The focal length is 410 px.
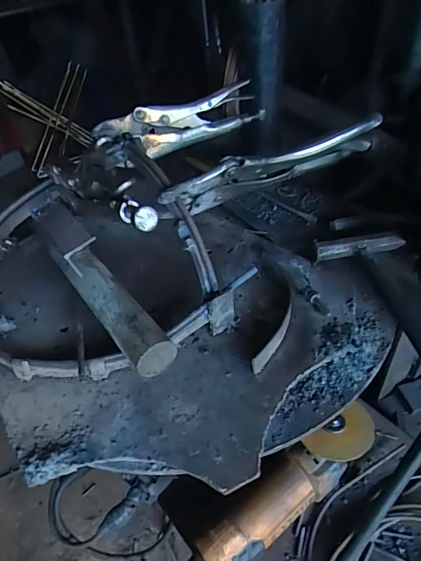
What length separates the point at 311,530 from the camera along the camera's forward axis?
1.693ft

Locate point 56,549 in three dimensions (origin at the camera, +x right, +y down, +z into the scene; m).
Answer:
(-0.375, 0.654, 1.002)

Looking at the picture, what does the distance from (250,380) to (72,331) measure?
0.165 m

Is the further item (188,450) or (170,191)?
(170,191)

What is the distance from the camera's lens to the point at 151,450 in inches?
10.74

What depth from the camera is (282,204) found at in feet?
1.730

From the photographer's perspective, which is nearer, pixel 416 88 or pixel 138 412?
pixel 138 412

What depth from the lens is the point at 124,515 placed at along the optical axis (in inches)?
28.41

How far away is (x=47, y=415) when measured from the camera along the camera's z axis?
299 millimetres

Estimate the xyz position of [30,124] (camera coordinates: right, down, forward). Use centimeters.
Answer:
(-98.6, -85.8, 226.3)

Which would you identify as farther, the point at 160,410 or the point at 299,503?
the point at 299,503

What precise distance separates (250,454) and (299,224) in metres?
0.305

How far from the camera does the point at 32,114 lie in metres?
2.257

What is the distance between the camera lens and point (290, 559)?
0.496 meters

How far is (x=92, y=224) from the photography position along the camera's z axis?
1.608ft

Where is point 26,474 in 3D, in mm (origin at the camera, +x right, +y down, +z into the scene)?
(-119, 125, 267)

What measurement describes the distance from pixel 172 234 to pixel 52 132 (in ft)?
7.061

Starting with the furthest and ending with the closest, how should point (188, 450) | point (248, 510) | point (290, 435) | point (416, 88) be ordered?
point (416, 88)
point (248, 510)
point (290, 435)
point (188, 450)

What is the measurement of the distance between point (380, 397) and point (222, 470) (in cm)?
73.1

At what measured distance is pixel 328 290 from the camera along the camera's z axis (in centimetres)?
38.0

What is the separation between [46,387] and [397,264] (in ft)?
1.209

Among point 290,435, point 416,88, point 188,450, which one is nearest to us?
point 188,450

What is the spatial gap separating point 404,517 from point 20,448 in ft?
1.541
